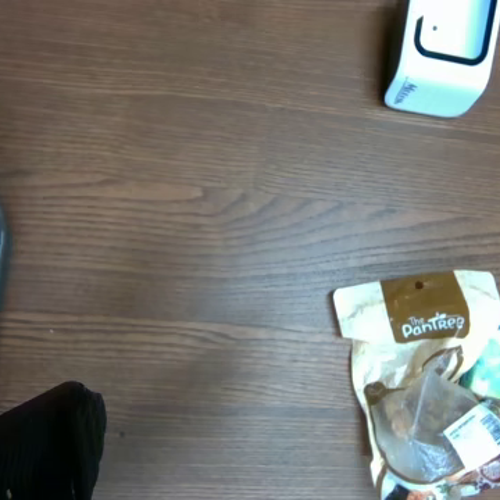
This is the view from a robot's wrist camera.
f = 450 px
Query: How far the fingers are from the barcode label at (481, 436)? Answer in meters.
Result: 0.329 meters.
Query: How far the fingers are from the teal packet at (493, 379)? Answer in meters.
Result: 0.370 meters.
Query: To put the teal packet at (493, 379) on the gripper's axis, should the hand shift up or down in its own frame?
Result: Down.
